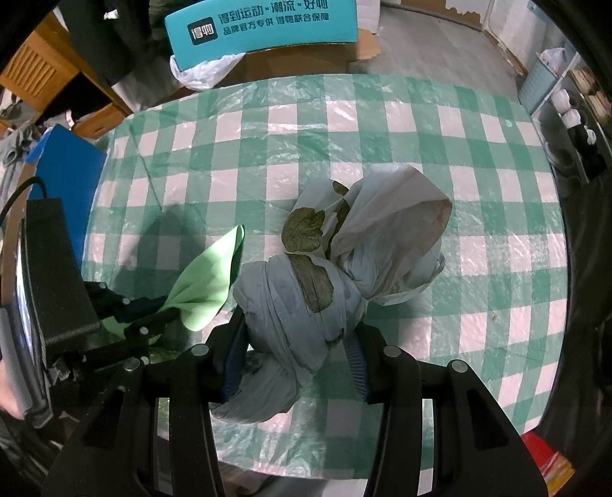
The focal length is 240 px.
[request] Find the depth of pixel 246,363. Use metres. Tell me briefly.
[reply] The camera is 0.087 m from pixel 246,363.
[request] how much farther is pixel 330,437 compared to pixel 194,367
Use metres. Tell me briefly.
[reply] Around 0.083 m deeper.
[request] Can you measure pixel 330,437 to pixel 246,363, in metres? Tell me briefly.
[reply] That's roughly 0.137 m.
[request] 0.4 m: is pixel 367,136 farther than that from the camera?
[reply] no
